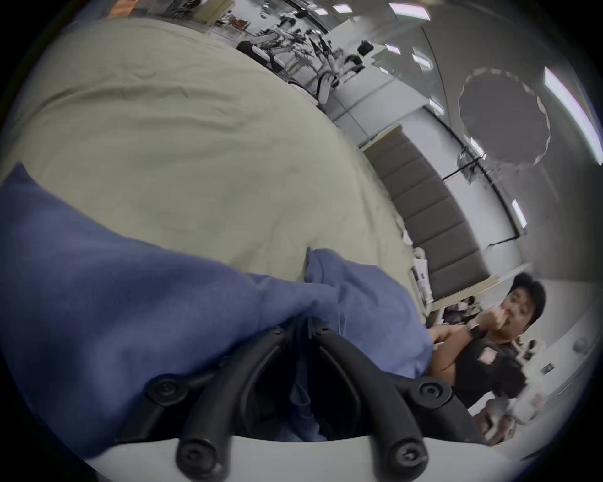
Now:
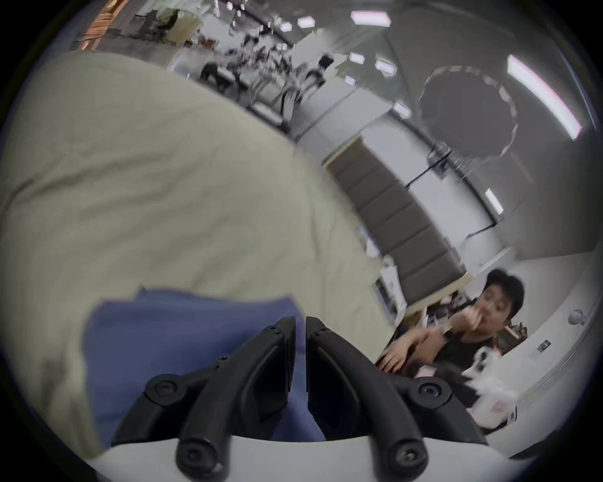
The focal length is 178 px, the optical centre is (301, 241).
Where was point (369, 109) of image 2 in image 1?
[406, 101]
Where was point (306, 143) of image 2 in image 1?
[343, 126]
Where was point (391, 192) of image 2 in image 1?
[427, 185]
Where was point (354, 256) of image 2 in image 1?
[395, 239]
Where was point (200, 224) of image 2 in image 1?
[274, 165]
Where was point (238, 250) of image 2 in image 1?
[312, 201]
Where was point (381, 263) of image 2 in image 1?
[413, 253]
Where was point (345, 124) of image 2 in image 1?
[381, 113]
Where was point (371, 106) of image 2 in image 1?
[408, 97]
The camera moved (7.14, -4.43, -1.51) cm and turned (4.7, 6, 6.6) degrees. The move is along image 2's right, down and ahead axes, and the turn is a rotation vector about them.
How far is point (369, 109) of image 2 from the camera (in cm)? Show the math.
In image 1: (406, 101)
Lens distortion: too large to triangulate
Estimated depth ≈ 227.4 cm
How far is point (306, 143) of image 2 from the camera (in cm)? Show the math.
In image 1: (343, 126)
Lens distortion: too large to triangulate
Estimated depth ≈ 309.0 cm
